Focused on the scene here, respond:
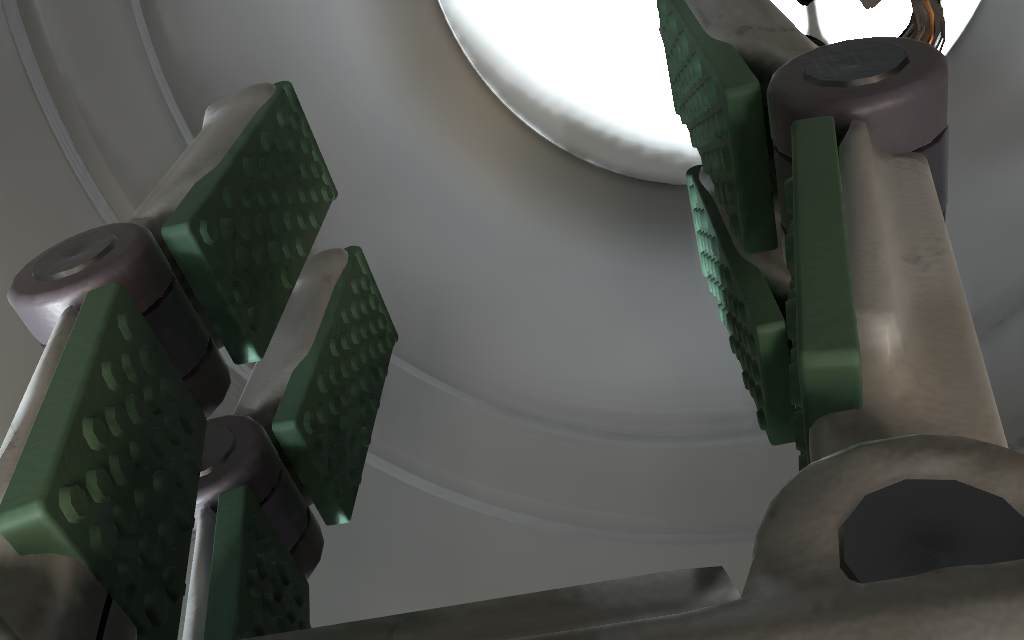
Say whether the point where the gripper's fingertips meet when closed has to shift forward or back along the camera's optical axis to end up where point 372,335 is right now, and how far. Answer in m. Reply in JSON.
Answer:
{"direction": "forward", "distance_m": 0.018}

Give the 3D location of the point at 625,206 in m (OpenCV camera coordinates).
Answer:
(0.045, -0.045, 0.347)

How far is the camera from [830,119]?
0.075 metres

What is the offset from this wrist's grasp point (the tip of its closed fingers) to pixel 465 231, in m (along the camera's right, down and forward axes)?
(-0.016, -0.018, 0.185)

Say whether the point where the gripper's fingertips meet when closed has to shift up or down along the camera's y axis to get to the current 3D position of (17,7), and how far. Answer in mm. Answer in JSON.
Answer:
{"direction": "up", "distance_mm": 59}

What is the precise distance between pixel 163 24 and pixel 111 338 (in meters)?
0.185

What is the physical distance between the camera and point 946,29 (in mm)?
293

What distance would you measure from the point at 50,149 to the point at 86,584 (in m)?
0.180

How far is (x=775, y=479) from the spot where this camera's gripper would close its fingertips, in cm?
12.4

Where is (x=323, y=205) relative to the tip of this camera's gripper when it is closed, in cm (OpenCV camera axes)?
(-2.9, -0.4, 0.8)

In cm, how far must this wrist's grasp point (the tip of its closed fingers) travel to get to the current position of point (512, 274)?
17.9

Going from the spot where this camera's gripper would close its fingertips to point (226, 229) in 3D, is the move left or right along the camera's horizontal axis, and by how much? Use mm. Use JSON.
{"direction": "left", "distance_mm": 33}

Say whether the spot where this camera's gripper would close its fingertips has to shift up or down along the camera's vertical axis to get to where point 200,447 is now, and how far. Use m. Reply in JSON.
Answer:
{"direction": "down", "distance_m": 0.027}

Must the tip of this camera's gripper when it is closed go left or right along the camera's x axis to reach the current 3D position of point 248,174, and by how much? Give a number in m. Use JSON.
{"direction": "left", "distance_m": 0.034}

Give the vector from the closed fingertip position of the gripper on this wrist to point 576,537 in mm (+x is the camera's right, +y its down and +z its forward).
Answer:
(17, 71, 99)

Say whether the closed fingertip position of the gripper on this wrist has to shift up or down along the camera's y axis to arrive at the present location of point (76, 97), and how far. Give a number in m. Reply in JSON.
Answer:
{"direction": "up", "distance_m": 0.042}

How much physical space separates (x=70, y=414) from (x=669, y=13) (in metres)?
0.086

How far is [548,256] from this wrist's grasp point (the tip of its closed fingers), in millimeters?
191

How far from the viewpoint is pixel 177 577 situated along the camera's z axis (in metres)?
0.076

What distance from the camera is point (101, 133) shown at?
0.224 metres
